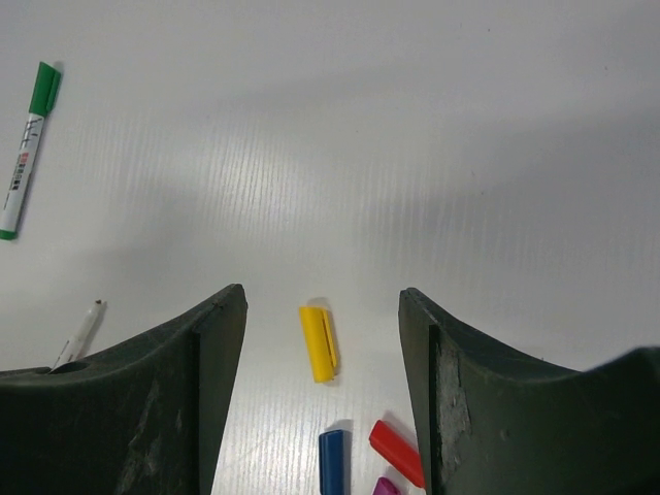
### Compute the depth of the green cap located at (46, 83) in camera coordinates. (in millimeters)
I'd say 312 mm.

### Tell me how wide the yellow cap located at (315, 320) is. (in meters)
I'd say 0.014 m.

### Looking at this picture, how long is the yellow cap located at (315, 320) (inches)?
Around 1.6 in, longest side.

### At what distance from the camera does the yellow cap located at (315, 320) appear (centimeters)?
About 22.1 cm.

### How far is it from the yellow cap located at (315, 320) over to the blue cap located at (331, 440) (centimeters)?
About 6.3 cm.

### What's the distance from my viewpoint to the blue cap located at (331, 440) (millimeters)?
Looks like 210 mm.

